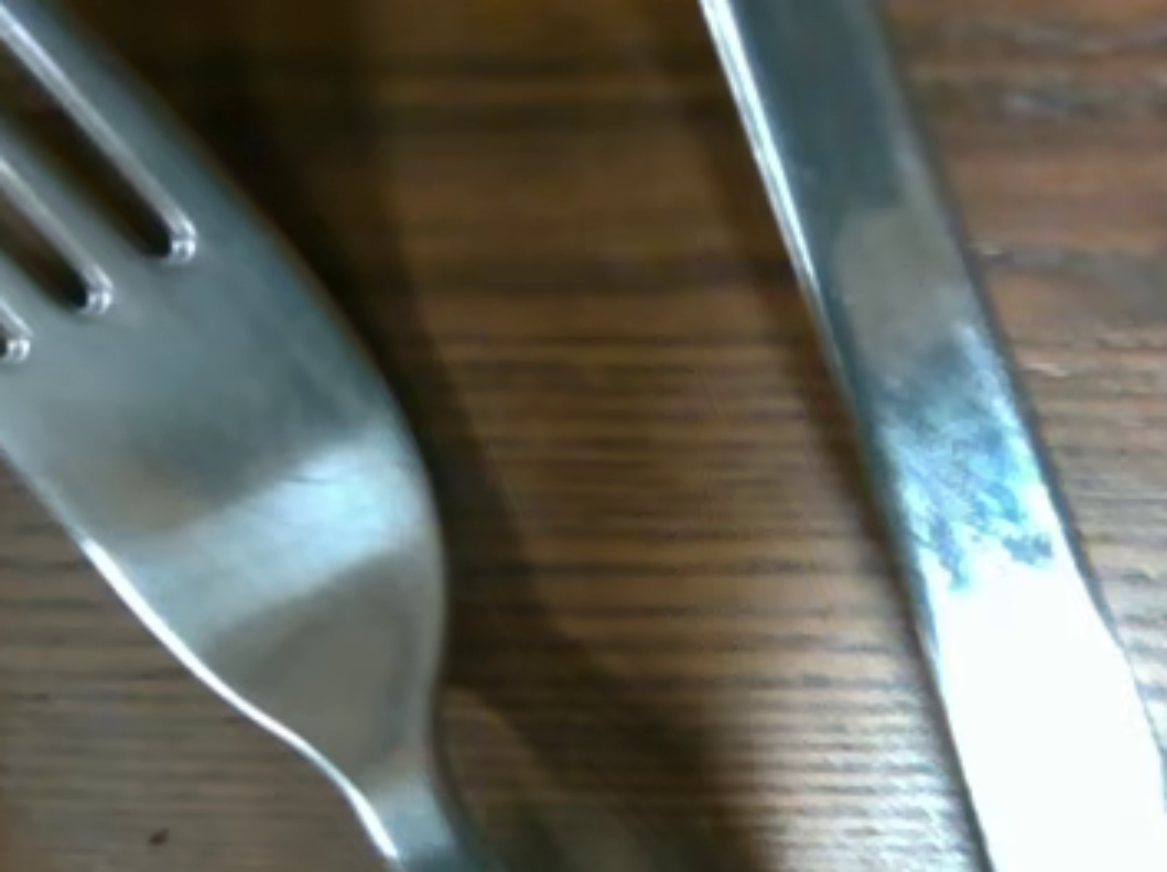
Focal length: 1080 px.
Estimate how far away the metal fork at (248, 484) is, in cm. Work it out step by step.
Actual size ≈ 2.4 cm
Opposite edges: (127, 600), (371, 368)
Size in pixels = √((371 - 127)² + (600 - 368)²) = 337 px
Distance = focal length · actual size / size in pixels = 1080 · 2.4 / 337 = 7.7 cm
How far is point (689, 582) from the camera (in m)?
0.082
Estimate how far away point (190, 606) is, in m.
0.077
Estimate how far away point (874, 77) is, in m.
0.067
